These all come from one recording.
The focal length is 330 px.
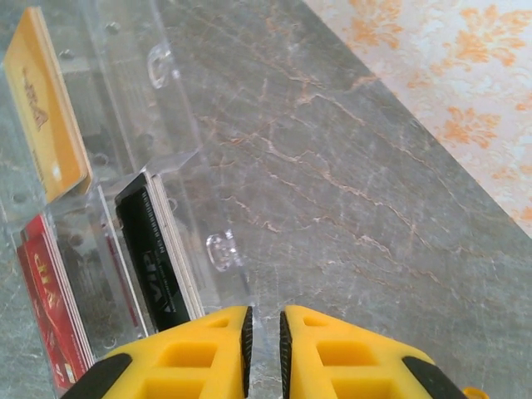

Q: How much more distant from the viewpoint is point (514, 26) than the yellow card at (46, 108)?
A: ~8.2 centimeters
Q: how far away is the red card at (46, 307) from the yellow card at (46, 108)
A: ~10.7 centimeters
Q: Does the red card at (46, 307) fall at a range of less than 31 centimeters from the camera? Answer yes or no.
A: Yes
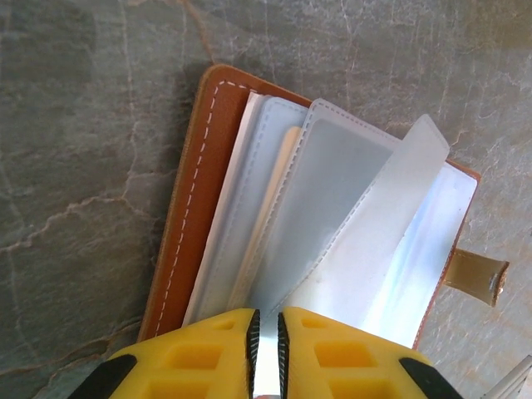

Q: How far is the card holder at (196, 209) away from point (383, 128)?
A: ~7.4 centimeters
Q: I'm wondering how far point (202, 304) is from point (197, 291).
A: ~0.4 centimeters
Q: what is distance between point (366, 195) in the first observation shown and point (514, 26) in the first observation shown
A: ~16.7 centimeters
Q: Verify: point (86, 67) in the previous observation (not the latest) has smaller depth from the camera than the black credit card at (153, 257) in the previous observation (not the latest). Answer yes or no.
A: No
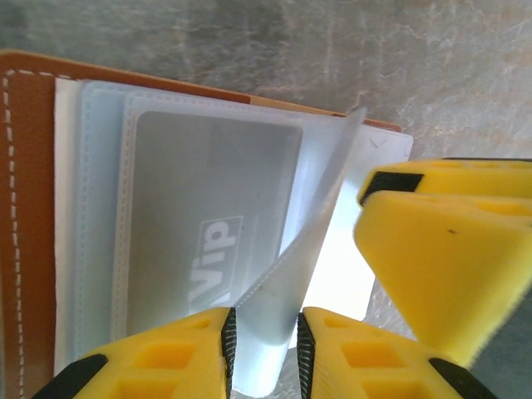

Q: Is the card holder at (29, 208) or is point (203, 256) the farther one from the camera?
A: Point (203, 256)
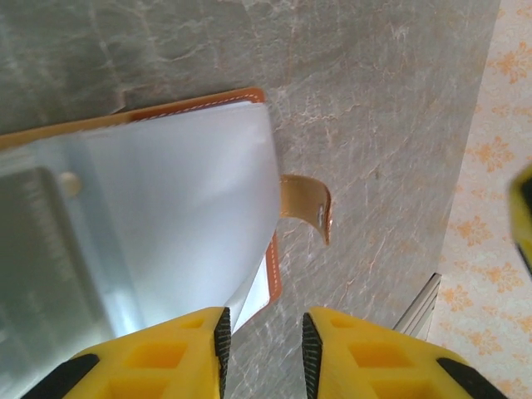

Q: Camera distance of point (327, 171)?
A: ~19.5 centimeters
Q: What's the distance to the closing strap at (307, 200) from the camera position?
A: ~14.7 centimeters
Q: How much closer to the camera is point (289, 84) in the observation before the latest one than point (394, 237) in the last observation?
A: 22.6 centimeters
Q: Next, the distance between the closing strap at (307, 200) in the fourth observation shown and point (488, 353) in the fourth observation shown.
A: ~65.4 centimeters
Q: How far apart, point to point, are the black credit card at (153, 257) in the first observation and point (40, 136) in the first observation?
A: ~9.2 centimeters
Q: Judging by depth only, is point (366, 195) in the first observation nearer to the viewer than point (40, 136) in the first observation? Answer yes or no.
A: No
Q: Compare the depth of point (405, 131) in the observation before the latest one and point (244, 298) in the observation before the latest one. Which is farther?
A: Point (405, 131) in the observation before the latest one
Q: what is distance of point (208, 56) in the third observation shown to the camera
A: ~8.6 centimeters
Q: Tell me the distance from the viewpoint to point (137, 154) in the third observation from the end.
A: ~6.9 centimeters
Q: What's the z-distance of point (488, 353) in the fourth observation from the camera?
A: ~59.0 centimeters
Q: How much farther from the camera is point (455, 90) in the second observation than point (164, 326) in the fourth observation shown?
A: 5.8 centimeters
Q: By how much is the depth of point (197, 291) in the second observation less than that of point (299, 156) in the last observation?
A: 8.6 centimeters
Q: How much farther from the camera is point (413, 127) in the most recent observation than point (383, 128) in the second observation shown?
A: 18.3 centimeters
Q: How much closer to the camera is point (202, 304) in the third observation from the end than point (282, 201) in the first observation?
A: 18.6 centimeters
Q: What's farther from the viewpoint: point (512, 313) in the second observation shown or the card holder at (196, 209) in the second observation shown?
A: Point (512, 313) in the second observation shown
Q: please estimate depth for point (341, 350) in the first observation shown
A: ~7.1 centimeters
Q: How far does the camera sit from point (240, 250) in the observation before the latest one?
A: ~11.0 centimeters
